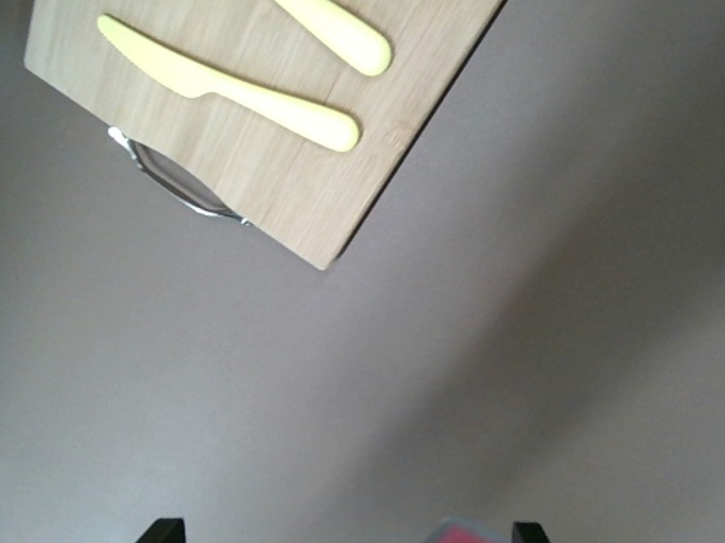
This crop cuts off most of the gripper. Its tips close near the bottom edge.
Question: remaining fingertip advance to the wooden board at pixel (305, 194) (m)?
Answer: 0.211 m forward.

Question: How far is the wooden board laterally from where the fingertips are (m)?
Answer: Maybe 0.042 m left.

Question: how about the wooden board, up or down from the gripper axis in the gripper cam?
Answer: Up in the wrist-cam view.

